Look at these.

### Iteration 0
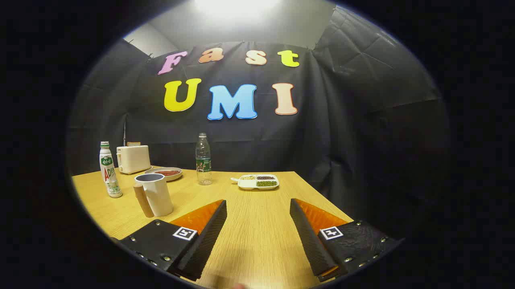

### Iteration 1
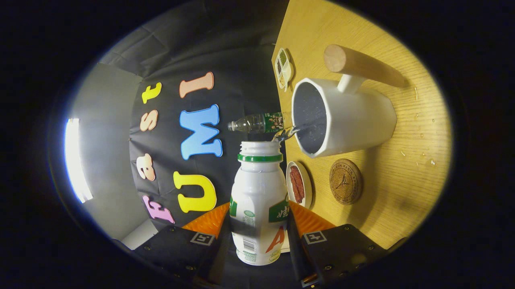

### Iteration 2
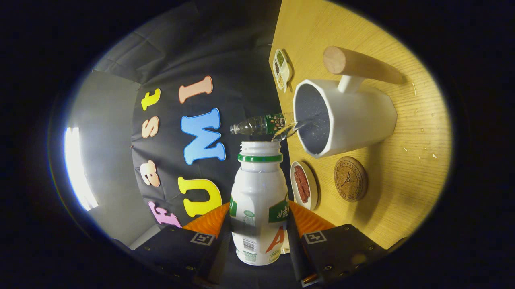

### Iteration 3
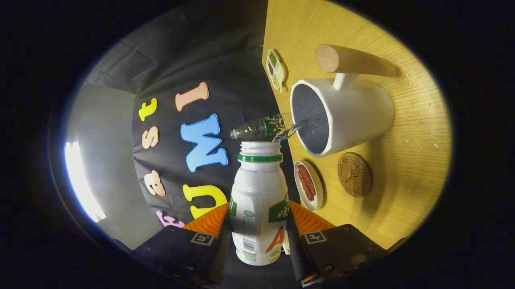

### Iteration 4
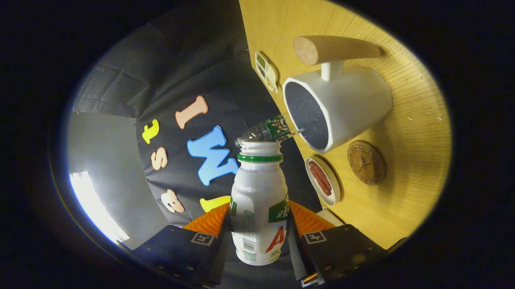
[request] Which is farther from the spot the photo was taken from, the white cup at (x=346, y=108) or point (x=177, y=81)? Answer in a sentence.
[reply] Between the white cup at (x=346, y=108) and point (x=177, y=81), the one lying at greater depth is point (x=177, y=81).
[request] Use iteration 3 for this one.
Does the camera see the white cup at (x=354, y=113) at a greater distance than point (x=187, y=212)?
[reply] No.
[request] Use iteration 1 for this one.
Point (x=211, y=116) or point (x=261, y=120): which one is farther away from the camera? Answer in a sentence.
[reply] Between point (x=211, y=116) and point (x=261, y=120), the more distant from the lens is point (x=211, y=116).
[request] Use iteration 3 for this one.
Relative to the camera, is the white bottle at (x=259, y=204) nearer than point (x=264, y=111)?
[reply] Yes.
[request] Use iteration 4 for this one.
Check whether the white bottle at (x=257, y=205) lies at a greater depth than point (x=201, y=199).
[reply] No.
